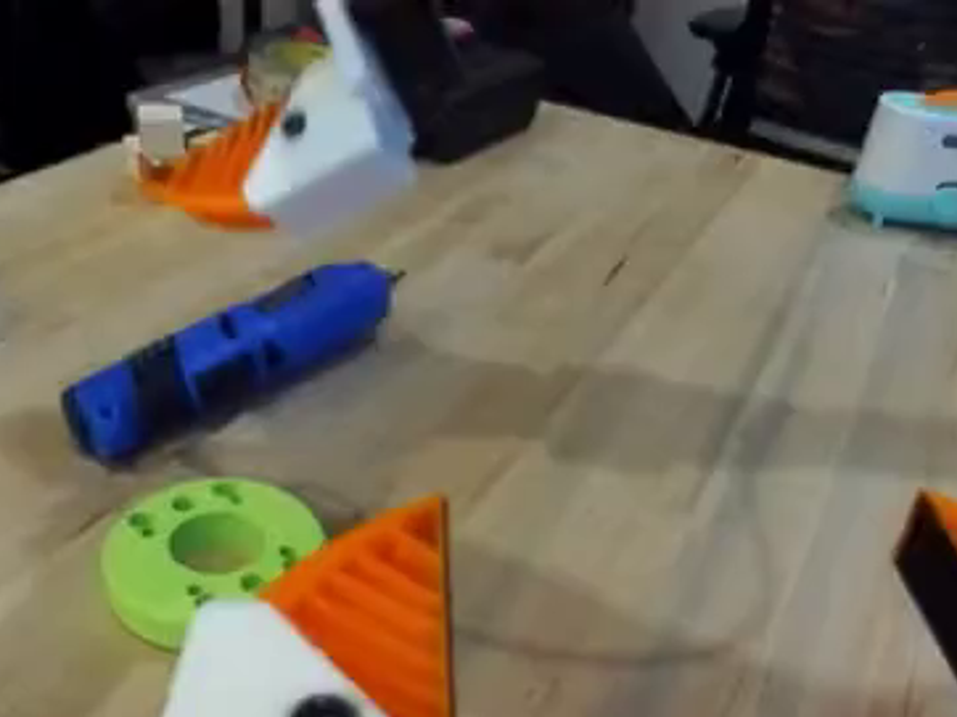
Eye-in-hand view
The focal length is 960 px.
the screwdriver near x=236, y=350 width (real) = 0.052m
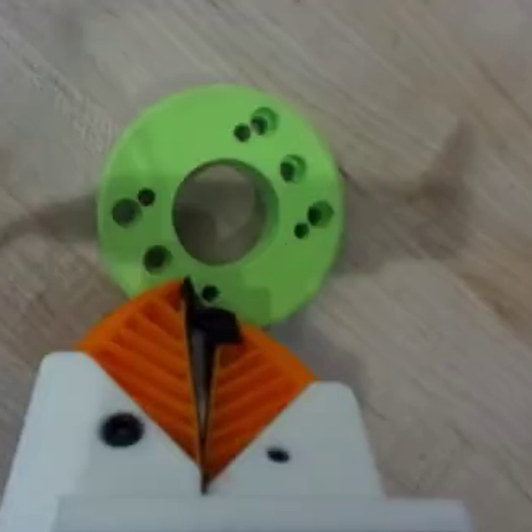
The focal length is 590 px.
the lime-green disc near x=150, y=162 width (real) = 0.090m
